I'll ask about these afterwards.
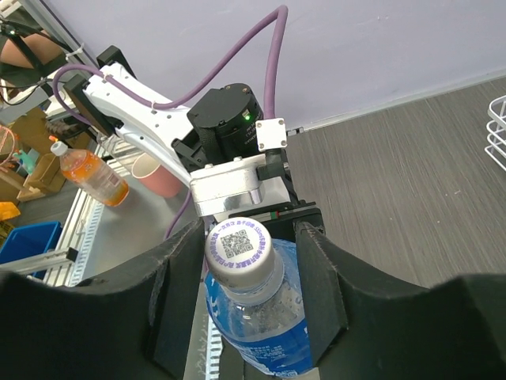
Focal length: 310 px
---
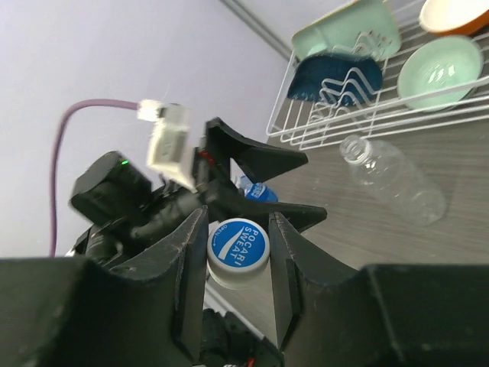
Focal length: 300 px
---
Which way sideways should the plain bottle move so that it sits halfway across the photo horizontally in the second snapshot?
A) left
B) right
A
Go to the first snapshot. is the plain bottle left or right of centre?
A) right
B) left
B
